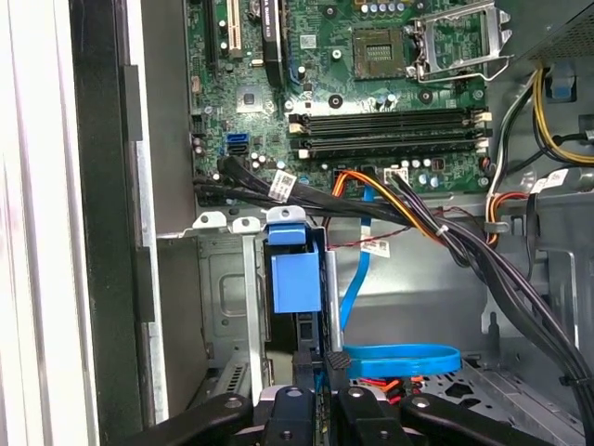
Quick one: depth of the disk @ (296, 280)?
~16.5 centimetres
Depth reading at the metal drive cage @ (223, 297)?
~31.9 centimetres
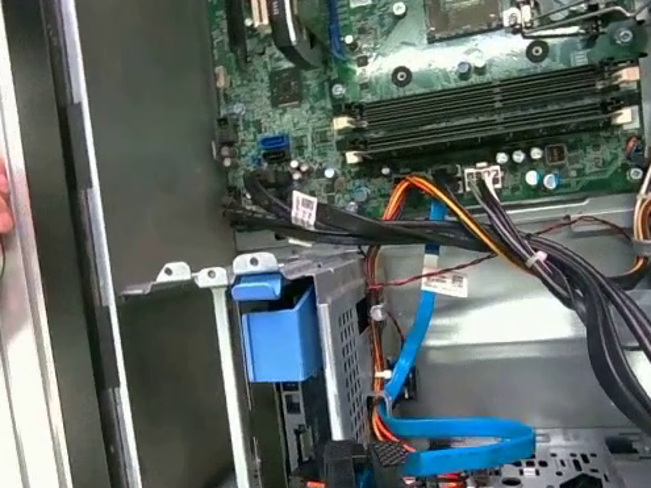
Quick one: depth of pixel (283, 176)?
~31.5 centimetres
Depth reading at pixel (29, 166)?
~19.6 centimetres
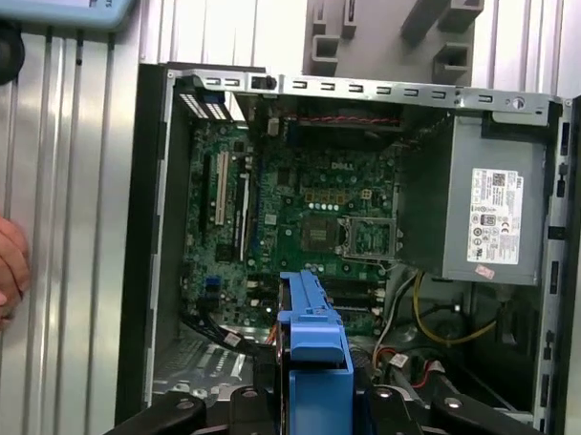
Quick one: depth of the disk @ (311, 342)?
~12.7 centimetres
Depth reading at pixel (107, 191)?
~47.3 centimetres
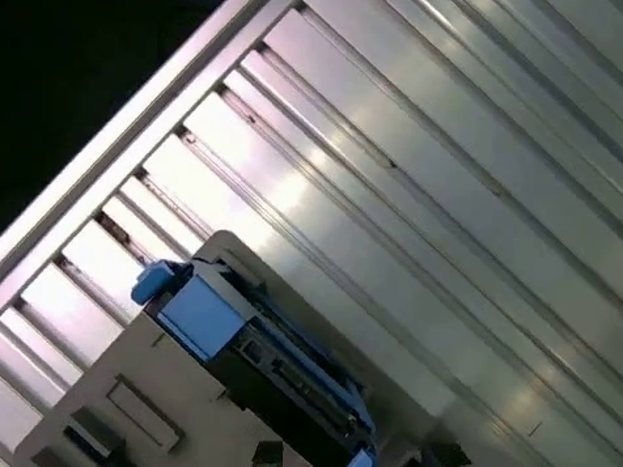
Quick one: depth of the disk @ (258, 355)?
~19.8 centimetres
Depth reading at pixel (593, 212)?
~36.1 centimetres
